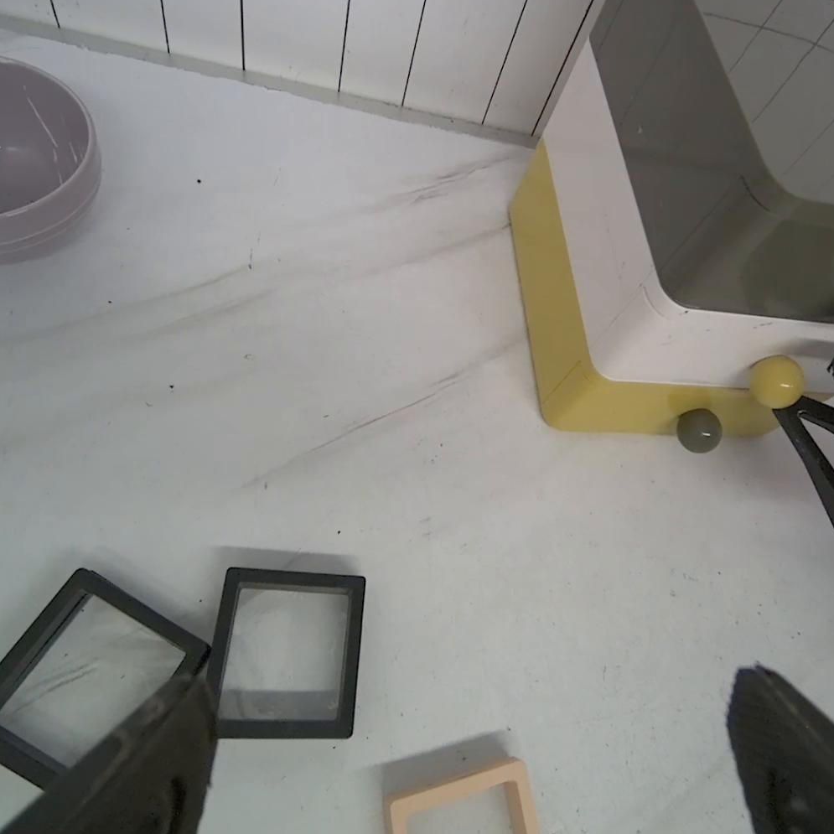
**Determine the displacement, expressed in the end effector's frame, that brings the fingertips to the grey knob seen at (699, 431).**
0.161 m to the right / 0.110 m down / 0.253 m forward

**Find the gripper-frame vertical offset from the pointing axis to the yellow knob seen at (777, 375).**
0.053 m down

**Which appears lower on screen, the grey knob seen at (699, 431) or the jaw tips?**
the jaw tips

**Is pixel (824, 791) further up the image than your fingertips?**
no

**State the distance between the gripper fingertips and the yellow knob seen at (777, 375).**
0.284 m

